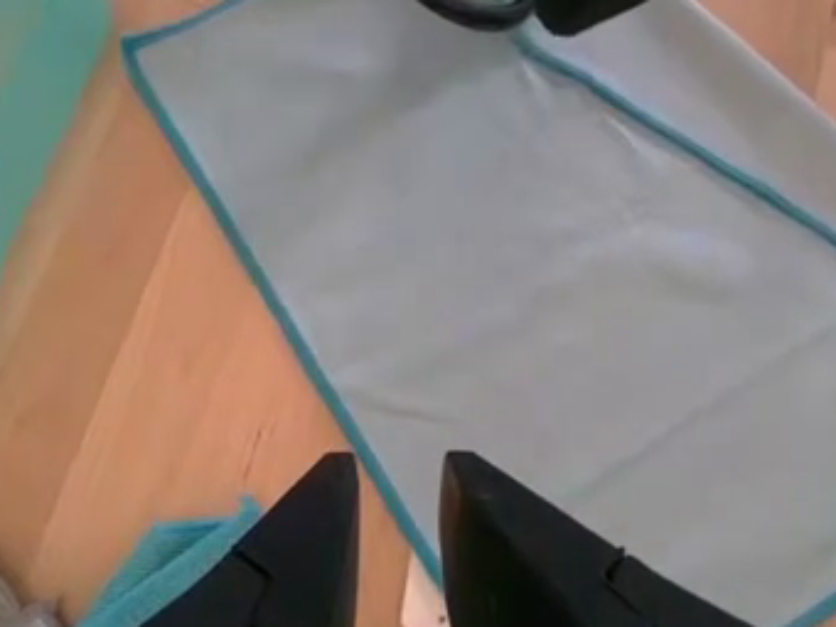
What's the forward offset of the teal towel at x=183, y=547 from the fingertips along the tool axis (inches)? about 7.7 in
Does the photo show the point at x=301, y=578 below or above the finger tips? below
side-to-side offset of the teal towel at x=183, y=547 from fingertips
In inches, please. left: 2.8 in
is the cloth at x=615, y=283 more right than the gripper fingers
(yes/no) yes
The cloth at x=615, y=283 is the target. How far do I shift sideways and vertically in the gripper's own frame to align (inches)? right: 5.0 in, down: 1.5 in
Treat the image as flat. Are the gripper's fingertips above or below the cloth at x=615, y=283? below
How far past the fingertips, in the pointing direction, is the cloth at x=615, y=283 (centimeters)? about 27.2 cm
